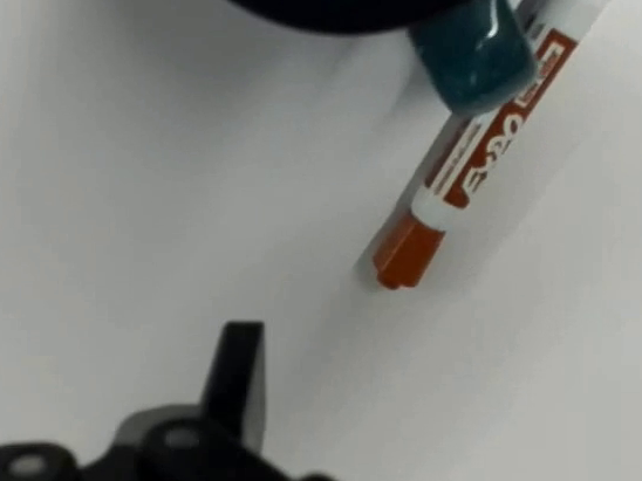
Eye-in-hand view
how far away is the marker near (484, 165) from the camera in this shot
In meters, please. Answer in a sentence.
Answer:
From the viewpoint of this photo, the marker near (484, 165) is 0.277m away.
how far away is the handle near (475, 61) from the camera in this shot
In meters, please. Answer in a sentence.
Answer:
From the viewpoint of this photo, the handle near (475, 61) is 0.202m away.
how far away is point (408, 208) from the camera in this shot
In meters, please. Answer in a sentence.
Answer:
From the viewpoint of this photo, point (408, 208) is 0.294m away.
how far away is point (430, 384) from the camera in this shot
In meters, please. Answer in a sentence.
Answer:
From the viewpoint of this photo, point (430, 384) is 0.320m away.
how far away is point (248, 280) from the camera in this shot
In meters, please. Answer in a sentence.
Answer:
From the viewpoint of this photo, point (248, 280) is 0.317m away.
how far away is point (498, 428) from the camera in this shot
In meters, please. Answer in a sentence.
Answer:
From the viewpoint of this photo, point (498, 428) is 0.322m away.
